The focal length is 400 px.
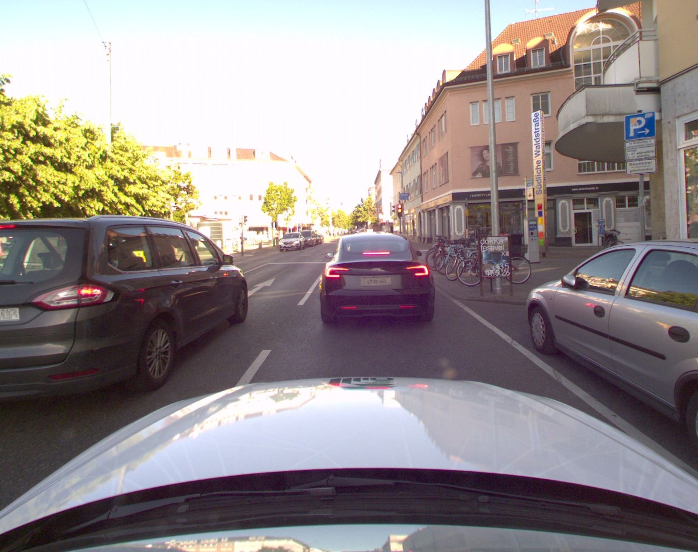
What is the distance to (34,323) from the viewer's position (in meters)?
3.01

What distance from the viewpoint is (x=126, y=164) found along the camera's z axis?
19508 mm

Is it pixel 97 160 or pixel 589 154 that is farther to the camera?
pixel 97 160

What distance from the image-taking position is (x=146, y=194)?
70.6 ft

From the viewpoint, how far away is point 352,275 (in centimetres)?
601

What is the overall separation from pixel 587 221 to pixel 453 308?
23.6 metres

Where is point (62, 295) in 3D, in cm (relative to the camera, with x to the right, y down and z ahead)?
(-218, 13, 310)

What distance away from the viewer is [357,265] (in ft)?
19.5

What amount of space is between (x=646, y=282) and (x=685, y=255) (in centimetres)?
40

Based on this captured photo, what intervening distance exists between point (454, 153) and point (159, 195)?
1867 centimetres

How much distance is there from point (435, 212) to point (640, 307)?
30.1 meters

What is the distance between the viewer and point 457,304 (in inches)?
306

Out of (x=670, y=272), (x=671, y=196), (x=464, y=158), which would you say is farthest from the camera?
(x=464, y=158)

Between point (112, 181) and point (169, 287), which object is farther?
point (112, 181)

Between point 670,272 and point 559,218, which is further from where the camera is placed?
point 559,218

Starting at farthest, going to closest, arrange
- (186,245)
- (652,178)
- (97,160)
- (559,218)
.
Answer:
(559,218) > (97,160) > (652,178) > (186,245)

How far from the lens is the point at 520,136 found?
2467 centimetres

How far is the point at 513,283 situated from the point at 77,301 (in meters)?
9.19

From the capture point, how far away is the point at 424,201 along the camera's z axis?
38.1m

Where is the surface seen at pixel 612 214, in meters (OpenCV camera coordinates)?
(15.88, -3.69, 23.33)

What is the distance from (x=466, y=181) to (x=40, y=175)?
74.8 feet

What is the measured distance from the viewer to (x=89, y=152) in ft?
56.6

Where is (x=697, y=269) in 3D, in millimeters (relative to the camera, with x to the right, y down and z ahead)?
(2336, -50, 2628)
